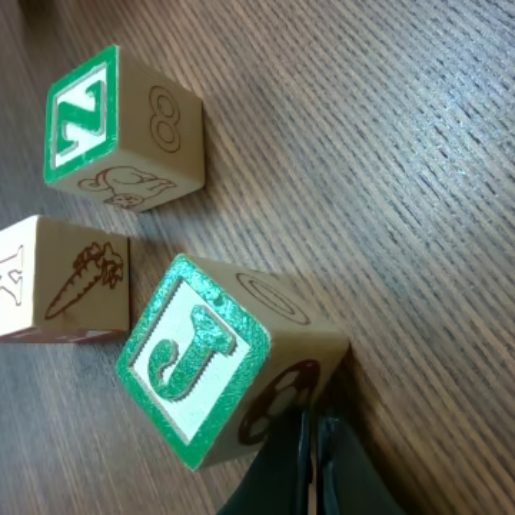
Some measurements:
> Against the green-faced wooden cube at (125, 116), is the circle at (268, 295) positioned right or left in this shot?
Right.
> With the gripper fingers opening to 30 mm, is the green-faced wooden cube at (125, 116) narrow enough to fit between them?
No.
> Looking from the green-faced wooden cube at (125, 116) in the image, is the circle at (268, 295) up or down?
Down.
